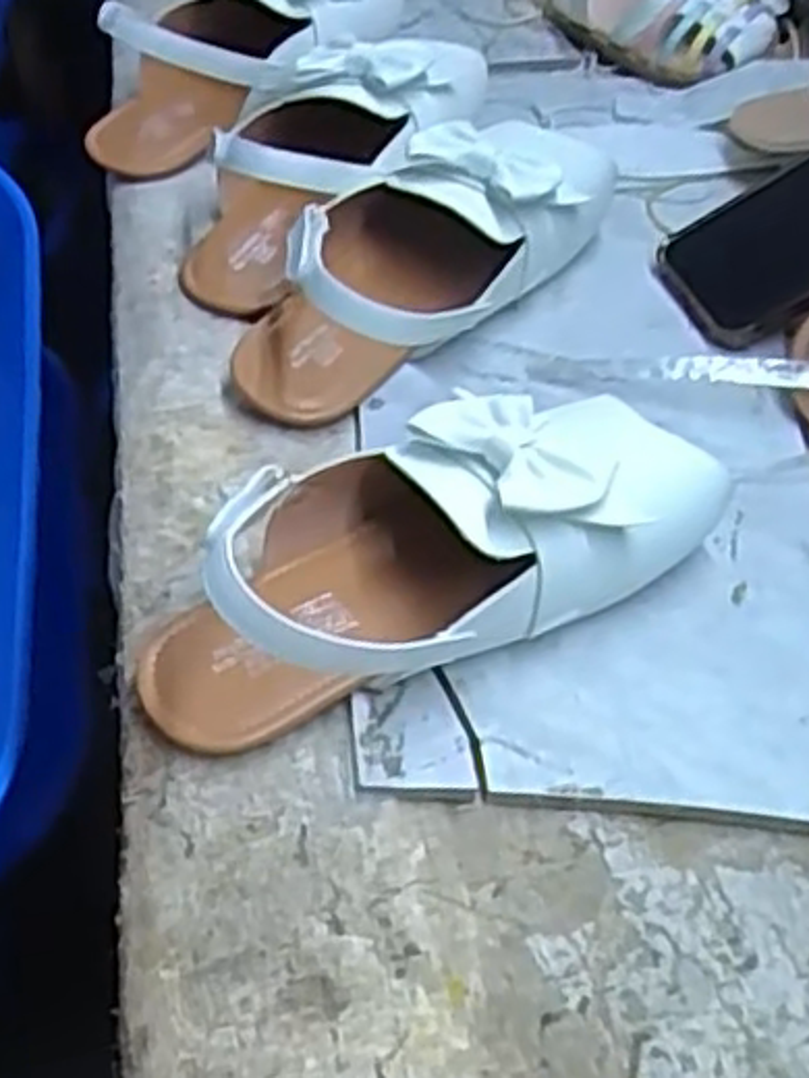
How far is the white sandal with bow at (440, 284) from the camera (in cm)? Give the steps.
Opposite edges: (233, 394), (599, 149)
Actual size ≈ 19.2 cm
Size in the image = √((599 - 233)² + (394 - 149)²) = 440 px
Focal length ≈ 1250 px
Depth = focal length × actual size / size in the image = 1250 × 19.2 / 440 = 54.5 cm
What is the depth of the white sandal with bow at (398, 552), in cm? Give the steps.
Opposite edges: (135, 695), (723, 465)
Actual size ≈ 21.4 cm
Size in the image = √((723 - 135)² + (695 - 465)²) = 631 px
Depth = focal length × actual size / size in the image = 1250 × 21.4 / 631 = 42.4 cm
